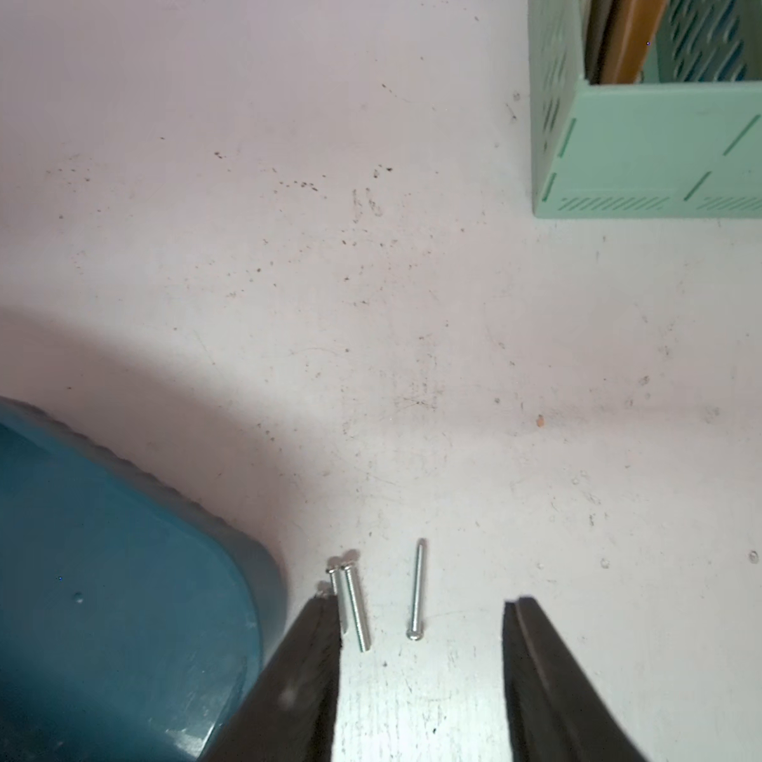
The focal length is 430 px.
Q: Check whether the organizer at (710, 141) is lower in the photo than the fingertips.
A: no
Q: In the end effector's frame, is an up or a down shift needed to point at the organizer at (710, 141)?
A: up
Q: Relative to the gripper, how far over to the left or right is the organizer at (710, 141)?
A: right: 5.2 inches
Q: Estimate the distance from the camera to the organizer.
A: about 8.0 inches
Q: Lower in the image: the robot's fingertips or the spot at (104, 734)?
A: the spot at (104, 734)
